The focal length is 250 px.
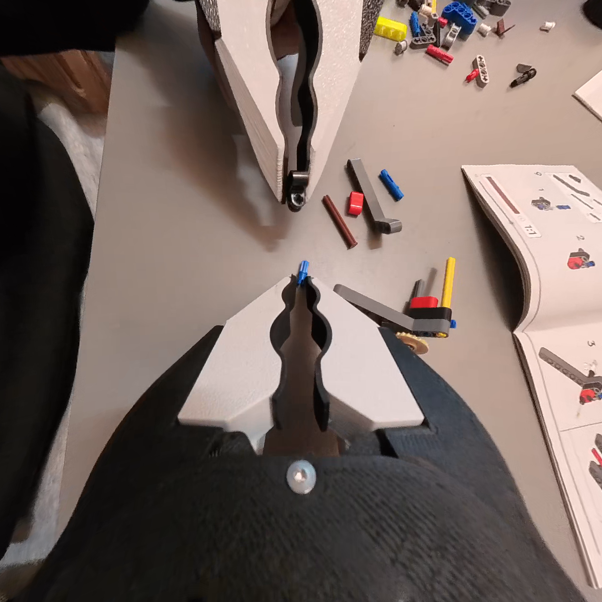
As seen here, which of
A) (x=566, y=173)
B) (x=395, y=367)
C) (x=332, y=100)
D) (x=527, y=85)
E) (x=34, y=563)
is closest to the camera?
(x=395, y=367)

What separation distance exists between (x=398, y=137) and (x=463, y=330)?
0.151 m

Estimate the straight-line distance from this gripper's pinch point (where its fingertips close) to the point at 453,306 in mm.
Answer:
103

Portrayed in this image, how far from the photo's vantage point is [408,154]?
19.1cm

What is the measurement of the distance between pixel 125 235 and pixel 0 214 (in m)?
0.070

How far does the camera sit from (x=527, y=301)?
0.154m

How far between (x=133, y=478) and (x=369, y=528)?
48 millimetres

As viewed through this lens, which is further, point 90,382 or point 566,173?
point 566,173

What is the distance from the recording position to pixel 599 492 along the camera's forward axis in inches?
5.79

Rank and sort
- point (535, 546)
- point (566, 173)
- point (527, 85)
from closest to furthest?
point (535, 546)
point (566, 173)
point (527, 85)

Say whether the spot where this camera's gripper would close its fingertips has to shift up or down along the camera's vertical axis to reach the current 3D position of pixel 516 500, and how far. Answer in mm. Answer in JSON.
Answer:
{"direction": "down", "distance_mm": 54}

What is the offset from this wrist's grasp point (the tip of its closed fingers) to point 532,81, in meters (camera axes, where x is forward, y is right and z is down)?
(0.075, 0.209, -0.184)

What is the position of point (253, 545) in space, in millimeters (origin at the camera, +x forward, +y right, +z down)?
(41, -8, 40)

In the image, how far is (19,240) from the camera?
151 millimetres

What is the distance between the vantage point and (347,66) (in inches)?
4.45

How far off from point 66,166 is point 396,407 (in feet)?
0.872

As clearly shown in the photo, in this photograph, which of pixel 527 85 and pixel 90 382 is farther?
pixel 527 85

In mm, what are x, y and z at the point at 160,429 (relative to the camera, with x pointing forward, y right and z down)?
(61, -34, 31)

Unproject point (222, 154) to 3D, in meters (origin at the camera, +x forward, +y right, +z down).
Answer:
(0.170, -0.053, -0.099)

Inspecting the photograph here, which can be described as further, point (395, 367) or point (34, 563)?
point (34, 563)

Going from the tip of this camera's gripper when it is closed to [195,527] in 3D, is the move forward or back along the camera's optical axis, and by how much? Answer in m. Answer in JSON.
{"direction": "back", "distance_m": 0.110}

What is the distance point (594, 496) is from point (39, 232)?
368mm

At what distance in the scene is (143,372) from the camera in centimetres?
13.3

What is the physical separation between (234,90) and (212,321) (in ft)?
0.361

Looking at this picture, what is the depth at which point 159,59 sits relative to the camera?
0.181 metres

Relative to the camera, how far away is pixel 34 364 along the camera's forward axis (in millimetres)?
143

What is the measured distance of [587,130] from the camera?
0.727 feet
